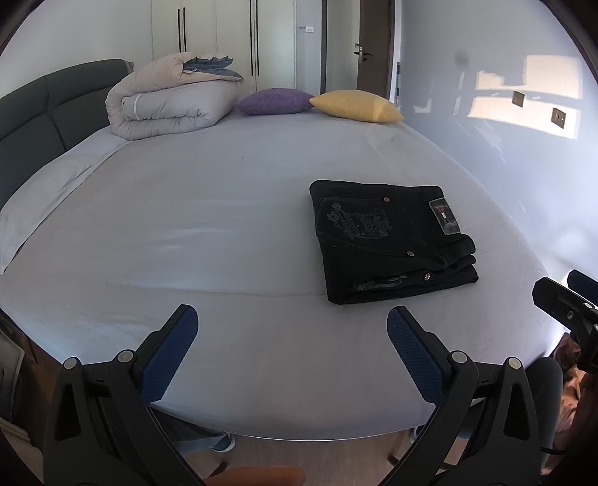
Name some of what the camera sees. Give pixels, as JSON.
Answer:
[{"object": "dark grey padded headboard", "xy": [41, 108]}, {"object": "purple cushion", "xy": [275, 102]}, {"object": "yellow cushion", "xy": [355, 107]}, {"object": "wide bed", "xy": [209, 209]}, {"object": "flat white pillow", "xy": [49, 202]}]

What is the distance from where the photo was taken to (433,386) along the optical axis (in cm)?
6.3
